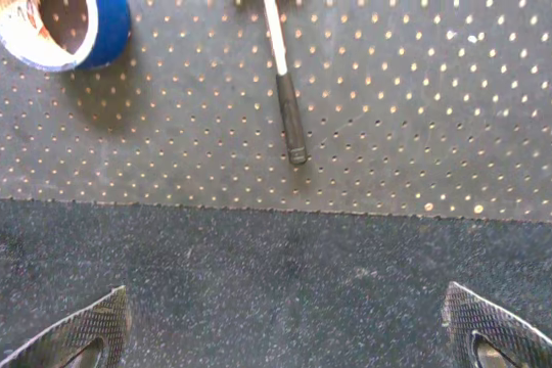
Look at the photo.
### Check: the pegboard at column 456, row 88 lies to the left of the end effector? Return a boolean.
false

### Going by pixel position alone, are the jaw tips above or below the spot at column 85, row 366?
above

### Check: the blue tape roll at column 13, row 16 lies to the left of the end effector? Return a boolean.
true

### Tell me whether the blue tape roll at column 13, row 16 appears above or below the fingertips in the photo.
above

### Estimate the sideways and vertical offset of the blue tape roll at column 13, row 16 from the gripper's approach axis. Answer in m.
left by 0.229, then up by 0.068

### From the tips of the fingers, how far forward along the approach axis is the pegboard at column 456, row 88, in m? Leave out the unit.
0.228

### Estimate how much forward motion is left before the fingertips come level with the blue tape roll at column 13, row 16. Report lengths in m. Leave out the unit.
0.229

